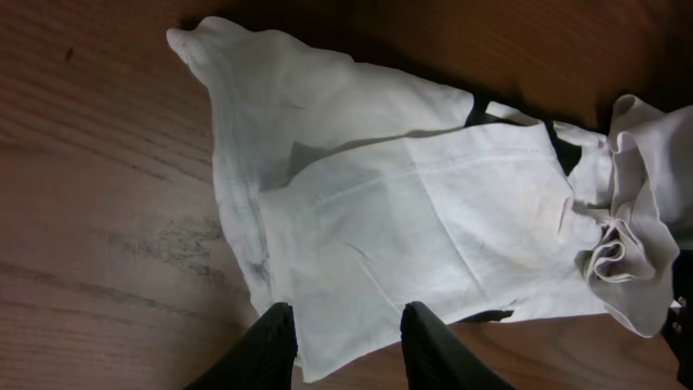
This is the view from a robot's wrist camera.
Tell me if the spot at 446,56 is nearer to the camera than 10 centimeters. no
